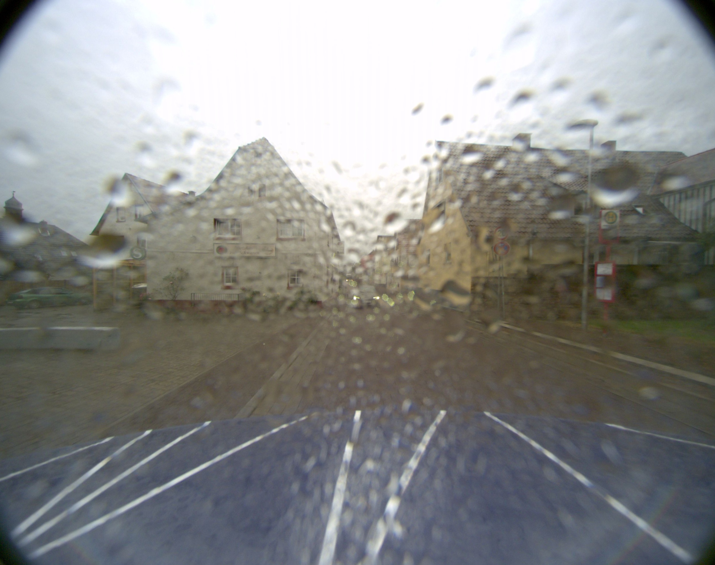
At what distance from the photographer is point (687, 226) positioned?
1264cm

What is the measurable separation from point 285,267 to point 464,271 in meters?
9.69

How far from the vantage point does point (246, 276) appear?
14415 millimetres

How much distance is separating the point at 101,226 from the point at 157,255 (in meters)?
15.4

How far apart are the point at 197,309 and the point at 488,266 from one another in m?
15.1

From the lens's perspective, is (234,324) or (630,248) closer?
(234,324)

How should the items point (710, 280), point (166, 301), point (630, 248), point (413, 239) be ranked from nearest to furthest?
point (710, 280), point (630, 248), point (166, 301), point (413, 239)

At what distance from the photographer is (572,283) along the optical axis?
380 inches

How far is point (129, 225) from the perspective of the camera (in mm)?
21920

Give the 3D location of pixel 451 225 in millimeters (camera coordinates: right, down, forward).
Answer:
(5193, -3360, 14091)

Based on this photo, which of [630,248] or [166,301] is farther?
[166,301]

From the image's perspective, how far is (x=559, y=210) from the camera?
13.3 meters

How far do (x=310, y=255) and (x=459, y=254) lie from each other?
8146mm

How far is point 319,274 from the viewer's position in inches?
570

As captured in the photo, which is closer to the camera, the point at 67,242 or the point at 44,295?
the point at 44,295

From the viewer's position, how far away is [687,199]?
12645 mm

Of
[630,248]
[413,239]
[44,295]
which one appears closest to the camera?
[630,248]

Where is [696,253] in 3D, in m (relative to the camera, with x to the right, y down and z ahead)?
(16.31, -1.53, 12.12)

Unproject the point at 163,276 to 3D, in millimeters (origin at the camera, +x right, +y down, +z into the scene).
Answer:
(-11101, -491, 14275)

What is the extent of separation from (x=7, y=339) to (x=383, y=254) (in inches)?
2004

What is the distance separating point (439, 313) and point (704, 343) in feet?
29.0

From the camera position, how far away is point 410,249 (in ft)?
97.8

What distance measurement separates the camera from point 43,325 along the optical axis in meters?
11.6
